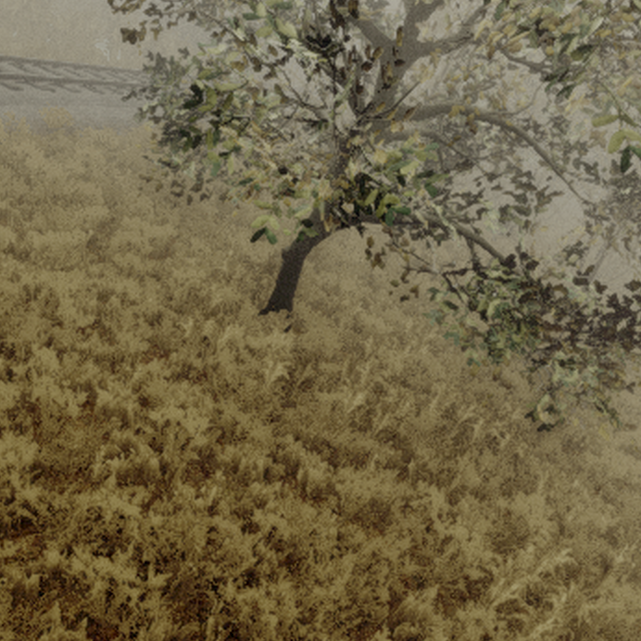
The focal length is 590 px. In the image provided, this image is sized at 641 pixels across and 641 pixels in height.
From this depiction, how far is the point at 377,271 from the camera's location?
12.3 m

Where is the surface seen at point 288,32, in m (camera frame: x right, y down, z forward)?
(-0.25, -2.16, 4.41)

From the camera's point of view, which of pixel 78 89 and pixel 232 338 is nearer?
pixel 232 338

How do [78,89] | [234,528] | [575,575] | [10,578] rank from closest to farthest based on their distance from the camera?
[10,578]
[234,528]
[575,575]
[78,89]

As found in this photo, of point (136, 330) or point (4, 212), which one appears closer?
point (136, 330)

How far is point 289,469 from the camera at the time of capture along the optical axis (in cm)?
634

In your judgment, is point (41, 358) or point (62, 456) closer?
point (62, 456)

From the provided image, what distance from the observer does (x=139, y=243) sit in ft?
29.5

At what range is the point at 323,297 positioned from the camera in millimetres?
10739

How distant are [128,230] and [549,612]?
777cm

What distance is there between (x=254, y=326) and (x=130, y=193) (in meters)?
4.38

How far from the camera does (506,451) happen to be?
25.2ft

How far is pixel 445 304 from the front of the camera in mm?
7893

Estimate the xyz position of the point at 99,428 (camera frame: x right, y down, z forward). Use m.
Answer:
(-2.29, 1.11, 6.03)

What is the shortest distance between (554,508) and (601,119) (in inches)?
202

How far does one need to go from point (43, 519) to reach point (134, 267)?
15.7 ft

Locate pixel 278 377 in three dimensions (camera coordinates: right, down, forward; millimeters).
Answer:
(-554, 727, 7670)

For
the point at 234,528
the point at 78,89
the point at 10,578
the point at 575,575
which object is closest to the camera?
the point at 10,578

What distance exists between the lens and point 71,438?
5.10 meters

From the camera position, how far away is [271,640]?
4.51 m

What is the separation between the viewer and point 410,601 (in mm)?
5175

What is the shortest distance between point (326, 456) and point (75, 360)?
2896 mm

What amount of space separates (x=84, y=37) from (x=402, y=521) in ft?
79.3
